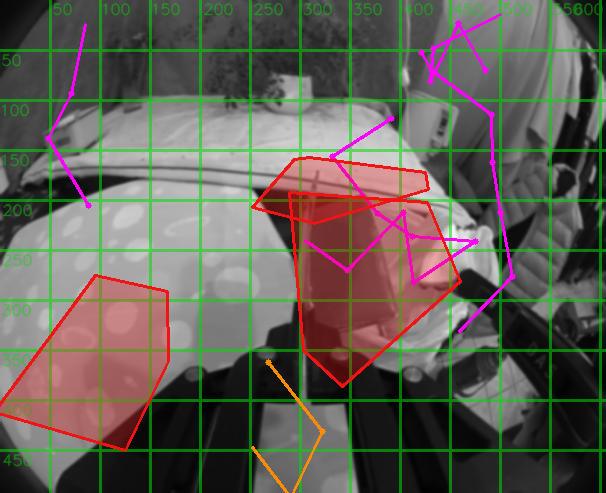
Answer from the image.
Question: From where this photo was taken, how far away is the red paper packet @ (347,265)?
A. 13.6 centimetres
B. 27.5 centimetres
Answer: A. 13.6 centimetres

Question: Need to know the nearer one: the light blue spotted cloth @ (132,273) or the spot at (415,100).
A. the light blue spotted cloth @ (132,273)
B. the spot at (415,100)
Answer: A. the light blue spotted cloth @ (132,273)

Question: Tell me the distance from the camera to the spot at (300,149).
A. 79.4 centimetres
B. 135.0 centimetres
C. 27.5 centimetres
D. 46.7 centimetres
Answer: D. 46.7 centimetres

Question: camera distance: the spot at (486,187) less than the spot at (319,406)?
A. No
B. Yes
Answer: A. No

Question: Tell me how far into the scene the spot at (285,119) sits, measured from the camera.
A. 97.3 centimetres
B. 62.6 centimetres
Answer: B. 62.6 centimetres

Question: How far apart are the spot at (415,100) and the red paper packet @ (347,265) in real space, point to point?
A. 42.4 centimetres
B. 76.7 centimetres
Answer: B. 76.7 centimetres

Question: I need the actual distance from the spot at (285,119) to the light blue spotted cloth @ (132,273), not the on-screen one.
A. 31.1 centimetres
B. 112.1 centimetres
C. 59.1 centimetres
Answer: C. 59.1 centimetres

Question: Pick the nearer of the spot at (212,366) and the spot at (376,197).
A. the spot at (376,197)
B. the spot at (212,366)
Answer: B. the spot at (212,366)

